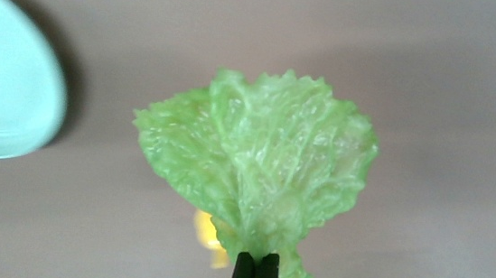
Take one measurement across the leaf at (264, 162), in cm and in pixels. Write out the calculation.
Real size: about 9.7 cm
Endpoints: (155, 103), (349, 209)
Size in the image = sqrt((349 - 155)^2 + (209 - 103)^2) = 221 px
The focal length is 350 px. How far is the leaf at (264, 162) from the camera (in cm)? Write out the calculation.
Distance = focal length * real size / size in the image = 350 * 9.7 / 221 = 15.4 cm
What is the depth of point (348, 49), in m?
0.351
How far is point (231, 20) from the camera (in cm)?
33.6
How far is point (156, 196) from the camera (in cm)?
44.4
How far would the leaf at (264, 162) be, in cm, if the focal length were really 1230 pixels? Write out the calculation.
Distance = focal length * real size / size in the image = 1230 * 9.7 / 221 = 54.0 cm
